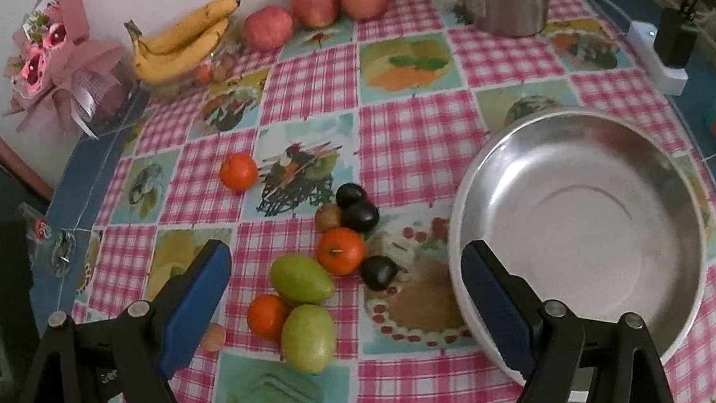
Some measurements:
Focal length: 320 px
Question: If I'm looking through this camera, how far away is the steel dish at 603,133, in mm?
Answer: 209 mm

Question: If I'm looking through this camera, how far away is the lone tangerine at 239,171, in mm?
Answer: 298 mm

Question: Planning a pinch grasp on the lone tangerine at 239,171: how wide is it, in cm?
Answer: 4.0 cm

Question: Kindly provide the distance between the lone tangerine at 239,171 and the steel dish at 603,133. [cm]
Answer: 34.6 cm

